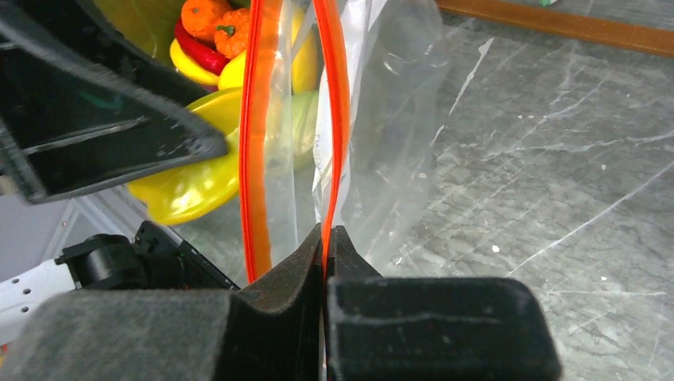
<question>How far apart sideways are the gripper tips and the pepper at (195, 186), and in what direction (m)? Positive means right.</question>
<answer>-0.071</answer>
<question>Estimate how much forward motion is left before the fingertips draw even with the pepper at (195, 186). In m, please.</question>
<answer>0.033</answer>
